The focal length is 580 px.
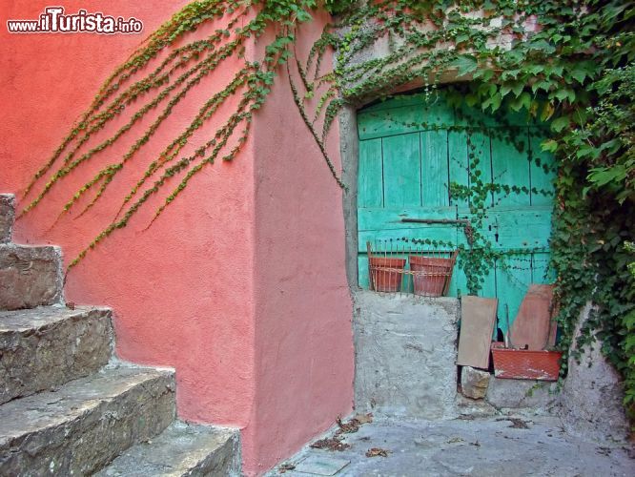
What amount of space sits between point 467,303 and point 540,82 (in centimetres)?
139

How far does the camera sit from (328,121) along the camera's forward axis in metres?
3.68

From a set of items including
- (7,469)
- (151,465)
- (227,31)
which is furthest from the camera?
(227,31)

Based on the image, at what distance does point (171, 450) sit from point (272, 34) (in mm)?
2079

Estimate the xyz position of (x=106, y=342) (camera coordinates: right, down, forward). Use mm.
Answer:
(-1047, 518, 2898)

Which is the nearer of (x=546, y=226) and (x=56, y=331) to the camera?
(x=56, y=331)

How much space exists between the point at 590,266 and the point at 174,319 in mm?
2331

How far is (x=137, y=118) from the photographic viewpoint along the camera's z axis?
9.78 feet

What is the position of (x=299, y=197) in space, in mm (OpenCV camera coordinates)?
(-98, -232, 3264)

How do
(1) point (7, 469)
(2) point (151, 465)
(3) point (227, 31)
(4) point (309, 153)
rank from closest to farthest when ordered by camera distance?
(1) point (7, 469)
(2) point (151, 465)
(3) point (227, 31)
(4) point (309, 153)

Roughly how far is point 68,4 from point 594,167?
3009mm

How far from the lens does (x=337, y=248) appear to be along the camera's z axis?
3.72 m

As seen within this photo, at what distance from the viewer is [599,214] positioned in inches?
131

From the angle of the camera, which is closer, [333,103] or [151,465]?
[151,465]

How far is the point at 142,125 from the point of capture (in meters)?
2.99

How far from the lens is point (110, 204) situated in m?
3.01

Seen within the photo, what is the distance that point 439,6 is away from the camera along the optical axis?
356 cm

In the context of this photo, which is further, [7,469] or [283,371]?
[283,371]

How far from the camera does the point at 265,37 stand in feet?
9.75

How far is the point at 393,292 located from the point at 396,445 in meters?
0.98

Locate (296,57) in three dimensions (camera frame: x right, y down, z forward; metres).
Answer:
(-0.12, -1.02, 3.29)

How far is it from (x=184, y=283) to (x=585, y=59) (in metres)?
2.52

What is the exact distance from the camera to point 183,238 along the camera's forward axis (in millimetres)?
2879
